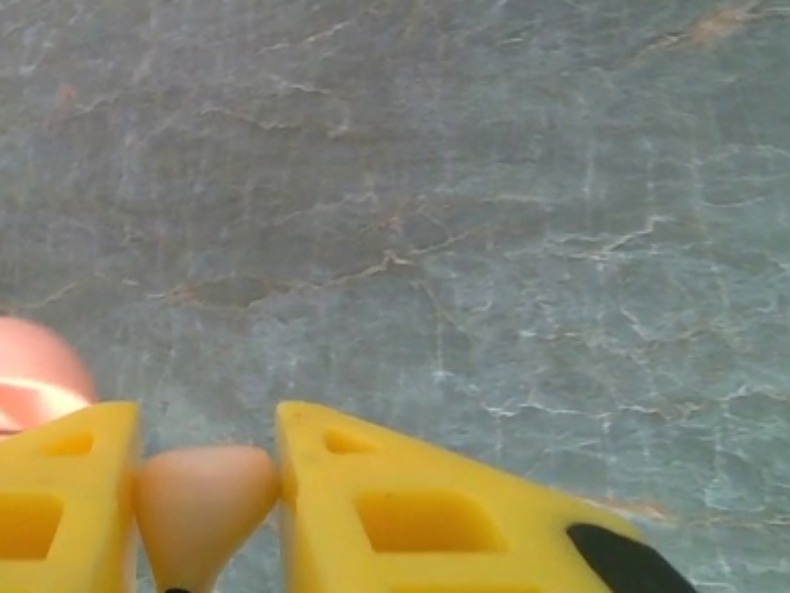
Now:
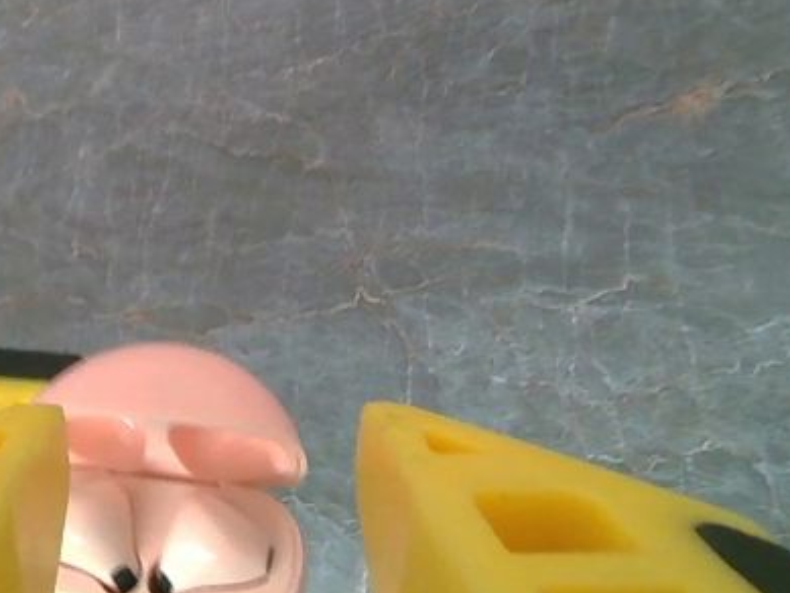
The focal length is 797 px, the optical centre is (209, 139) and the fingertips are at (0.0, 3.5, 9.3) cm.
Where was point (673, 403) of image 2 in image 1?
[706, 347]
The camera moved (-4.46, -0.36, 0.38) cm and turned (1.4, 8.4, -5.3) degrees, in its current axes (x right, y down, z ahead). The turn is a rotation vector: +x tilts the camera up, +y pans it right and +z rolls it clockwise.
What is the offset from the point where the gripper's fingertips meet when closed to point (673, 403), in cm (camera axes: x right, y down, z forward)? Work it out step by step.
Match in image 1: (706, 347)
Lens distortion: small
Without the rotation = (706, 347) rotated by (-1.4, -8.4, 5.3) degrees = (539, 389)
Disparity in x = 539 - 673 = -134 px
Pixels from centre = 539 - 209 = 330 px
Depth = (focal length × move right - pixels from centre × move ahead) / disparity = (797 × (-4.46) - 330 × 0.38) / (-134) = (-3554.62 - 125.4) / (-134) = -3680.02 / (-134) = 27.5 cm
Right of the camera ≈ 16.2 cm
Down from the camera ≈ 9.2 cm
Offset = (right, down, depth) - fingertips = (16.2, 9.2, 27.5) - (0.0, 3.5, 9.3) = (16.2, 5.7, 18.2) cm
If I closed now, would that point be between the fingertips? no
